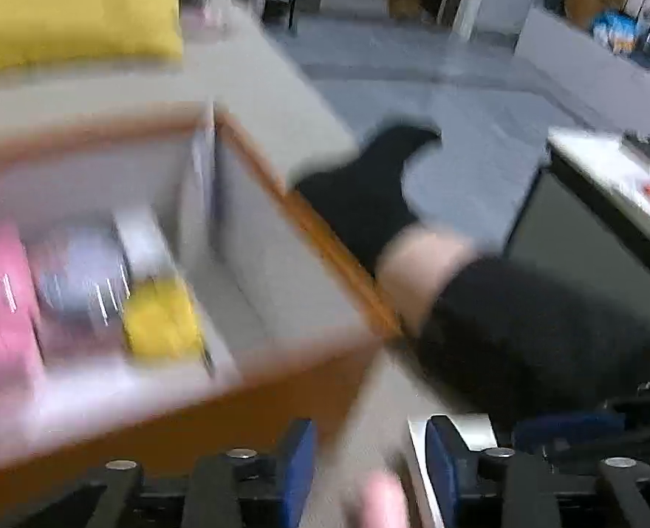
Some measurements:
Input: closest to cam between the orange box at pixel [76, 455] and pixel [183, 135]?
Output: the orange box at pixel [76, 455]
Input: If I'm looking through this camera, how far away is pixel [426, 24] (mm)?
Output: 2763 millimeters
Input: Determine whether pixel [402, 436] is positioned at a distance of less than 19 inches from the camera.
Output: yes
